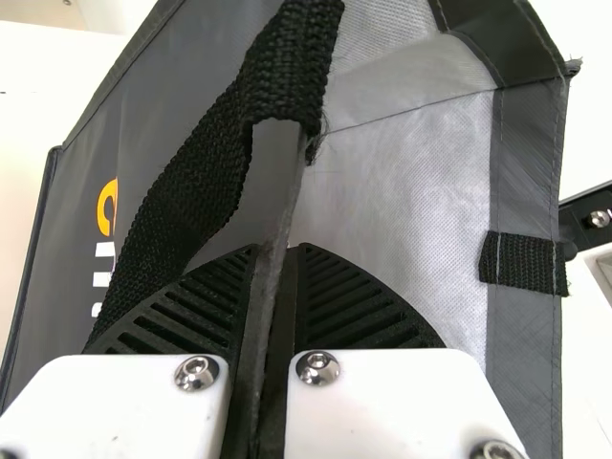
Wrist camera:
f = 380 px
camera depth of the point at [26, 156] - 50 cm
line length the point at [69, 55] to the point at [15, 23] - 7 cm
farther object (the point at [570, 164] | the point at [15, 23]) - The point at [15, 23]
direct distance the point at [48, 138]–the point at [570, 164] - 67 cm
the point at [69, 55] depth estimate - 59 cm
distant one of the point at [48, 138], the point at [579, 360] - The point at [48, 138]
